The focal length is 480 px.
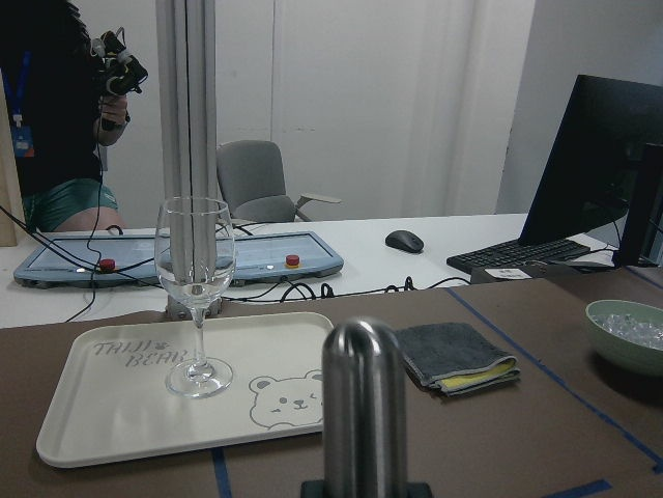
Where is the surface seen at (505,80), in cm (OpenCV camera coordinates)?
(80.5, -79.7, 224.1)

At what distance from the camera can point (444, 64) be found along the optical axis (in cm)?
263.3

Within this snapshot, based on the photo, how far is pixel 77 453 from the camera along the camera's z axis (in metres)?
0.413

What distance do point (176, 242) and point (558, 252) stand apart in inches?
43.97

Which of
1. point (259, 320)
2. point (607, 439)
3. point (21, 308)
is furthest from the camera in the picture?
point (21, 308)

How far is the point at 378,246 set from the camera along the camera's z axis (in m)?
1.266

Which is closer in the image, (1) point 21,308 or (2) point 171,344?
(2) point 171,344

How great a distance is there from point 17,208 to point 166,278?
2.999ft

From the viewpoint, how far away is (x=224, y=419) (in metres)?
0.466

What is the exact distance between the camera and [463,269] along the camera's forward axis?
1.141m

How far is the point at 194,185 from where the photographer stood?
57.4cm

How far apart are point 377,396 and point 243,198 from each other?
6.400 feet

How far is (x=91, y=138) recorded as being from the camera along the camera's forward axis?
4.765 ft

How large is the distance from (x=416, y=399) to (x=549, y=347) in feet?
0.769

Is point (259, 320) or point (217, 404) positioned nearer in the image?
point (217, 404)

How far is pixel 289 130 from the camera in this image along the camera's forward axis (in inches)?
102.70

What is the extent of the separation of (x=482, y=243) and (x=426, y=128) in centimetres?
160.5

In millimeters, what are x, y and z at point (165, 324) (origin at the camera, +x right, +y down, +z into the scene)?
(-209, 91, 604)

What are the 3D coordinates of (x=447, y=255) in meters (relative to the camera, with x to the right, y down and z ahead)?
(0.294, 0.010, 1.235)

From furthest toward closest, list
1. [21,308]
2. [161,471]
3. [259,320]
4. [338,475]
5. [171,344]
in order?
[21,308]
[259,320]
[171,344]
[161,471]
[338,475]

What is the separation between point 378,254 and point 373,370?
1.092 m

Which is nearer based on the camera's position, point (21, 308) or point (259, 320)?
point (259, 320)

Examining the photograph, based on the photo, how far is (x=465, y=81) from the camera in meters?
2.495
